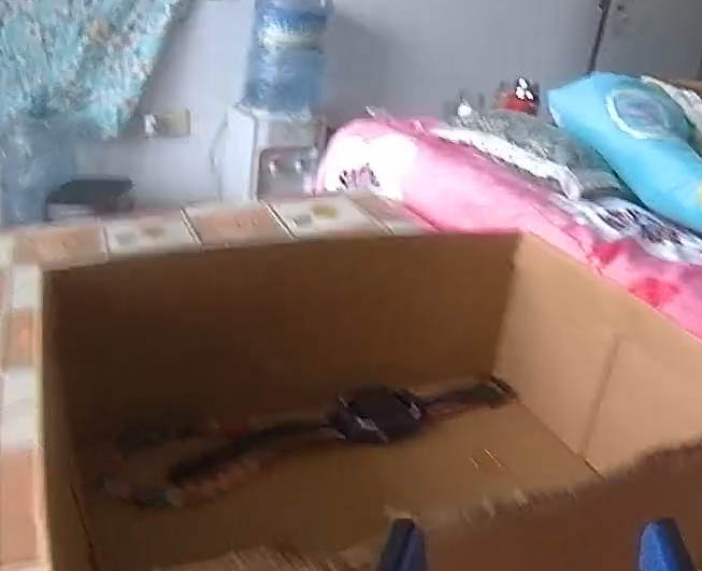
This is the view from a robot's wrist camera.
1. Compare the depth of the spot at 456,390 and the spot at 536,112. Which is farther?
spot at 536,112
2. Looking from the camera, how much further away is the spot at 223,223 than the spot at 498,409, in centimetres? No need to be exact. Number only.
30
3. How much farther off is the spot at 100,240 than the spot at 108,366, in centimetres? No need to be exact. Number only.
31
4. Tell me the distance from the viewpoint to the spot at 670,37. Measure in centimetres. No need to be exact. Number only.
267
5. The spot at 670,37 from the spot at 456,390, distance, in centimetres? No need to be exact. Number only.
290
